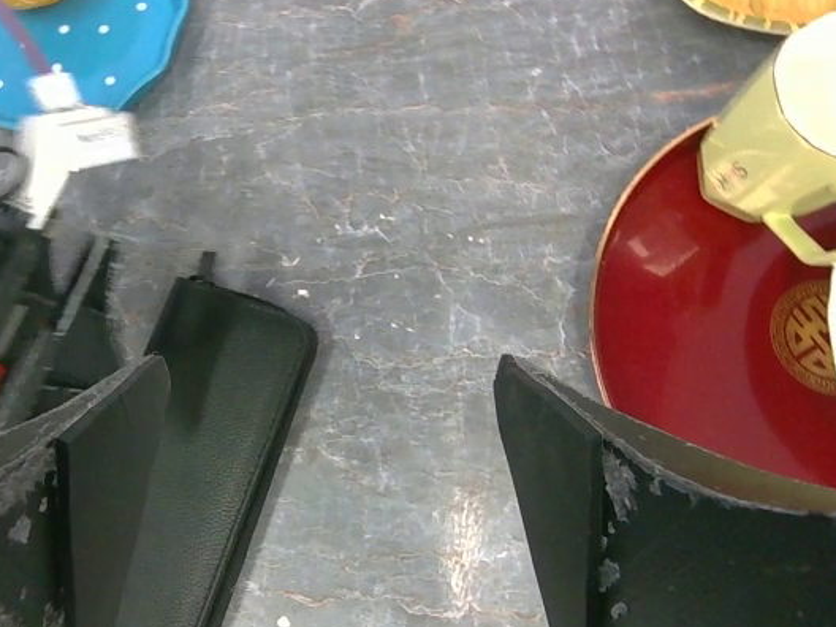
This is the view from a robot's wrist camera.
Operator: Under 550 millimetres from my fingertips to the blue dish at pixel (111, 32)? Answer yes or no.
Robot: Yes.
